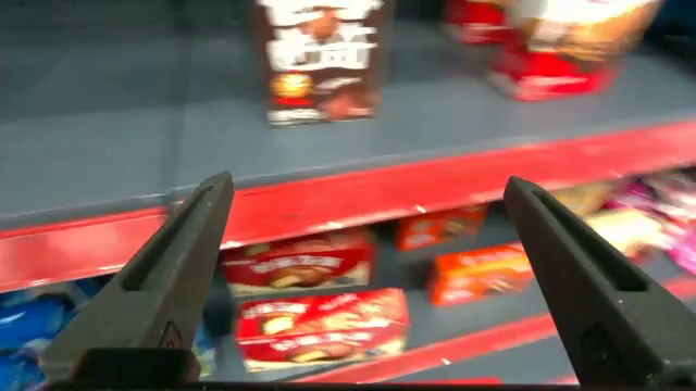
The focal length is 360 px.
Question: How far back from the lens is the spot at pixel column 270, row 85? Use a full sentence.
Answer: The spot at pixel column 270, row 85 appears at a camera distance of 27.2 centimeters.

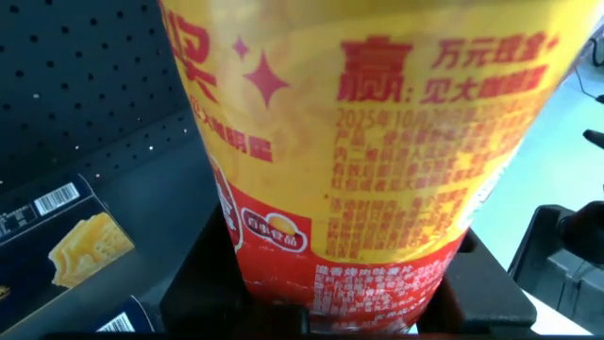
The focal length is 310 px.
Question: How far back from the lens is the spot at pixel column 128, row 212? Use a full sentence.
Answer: The spot at pixel column 128, row 212 appears at a camera distance of 36.2 centimeters.

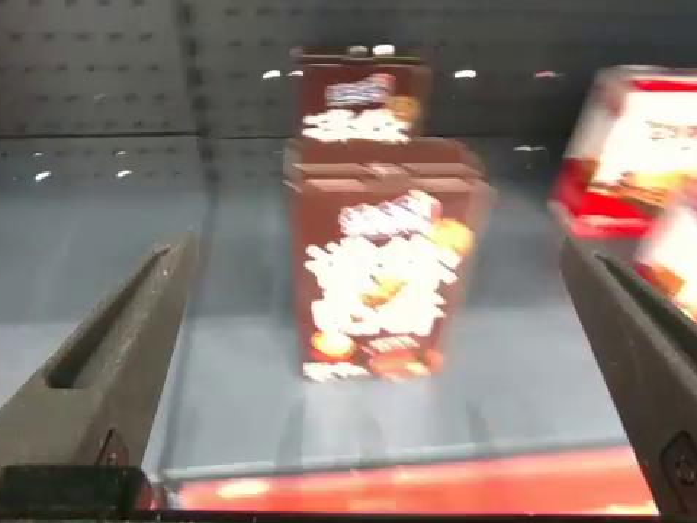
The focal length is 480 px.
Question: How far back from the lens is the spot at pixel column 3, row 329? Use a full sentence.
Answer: The spot at pixel column 3, row 329 appears at a camera distance of 33.9 centimeters.

